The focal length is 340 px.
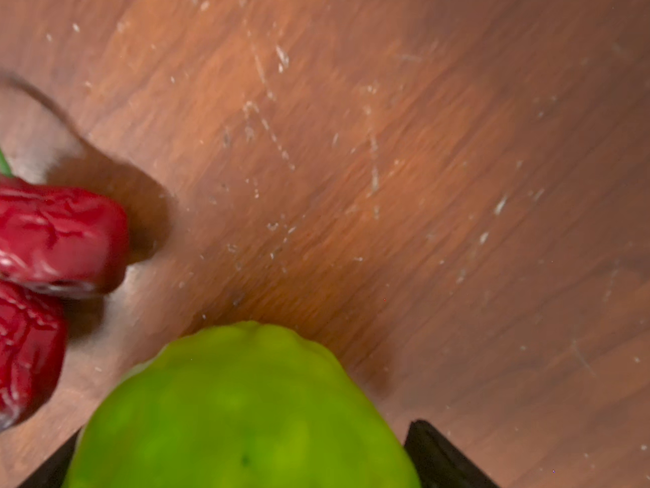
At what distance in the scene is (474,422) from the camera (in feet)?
0.390

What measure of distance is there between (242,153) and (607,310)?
0.109 metres

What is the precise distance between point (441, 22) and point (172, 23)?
59mm

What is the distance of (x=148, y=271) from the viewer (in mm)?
84

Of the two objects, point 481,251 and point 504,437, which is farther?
point 504,437

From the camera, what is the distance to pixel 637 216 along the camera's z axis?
0.105 m

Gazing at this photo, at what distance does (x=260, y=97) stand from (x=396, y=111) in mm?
32

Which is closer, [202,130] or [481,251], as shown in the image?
[202,130]

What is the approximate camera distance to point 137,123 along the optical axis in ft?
0.240

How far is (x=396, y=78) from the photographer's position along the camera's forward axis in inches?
3.24

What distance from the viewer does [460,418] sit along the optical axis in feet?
0.385

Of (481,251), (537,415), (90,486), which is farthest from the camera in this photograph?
(537,415)

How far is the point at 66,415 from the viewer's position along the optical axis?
0.092 metres

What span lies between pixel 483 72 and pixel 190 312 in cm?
9.1

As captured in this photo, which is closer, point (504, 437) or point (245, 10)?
point (245, 10)

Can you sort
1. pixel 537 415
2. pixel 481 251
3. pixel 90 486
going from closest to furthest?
pixel 90 486
pixel 481 251
pixel 537 415

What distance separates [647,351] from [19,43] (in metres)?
0.183

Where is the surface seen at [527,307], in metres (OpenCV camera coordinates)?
(0.054, 0.017, 0.108)

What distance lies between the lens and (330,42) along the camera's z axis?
7.7 cm

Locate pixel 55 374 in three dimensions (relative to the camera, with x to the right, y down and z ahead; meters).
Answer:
(-0.064, 0.030, 0.070)

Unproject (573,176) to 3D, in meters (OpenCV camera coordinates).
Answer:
(0.059, -0.016, 0.098)

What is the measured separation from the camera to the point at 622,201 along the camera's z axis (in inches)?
4.05

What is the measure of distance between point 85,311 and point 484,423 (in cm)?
12.6
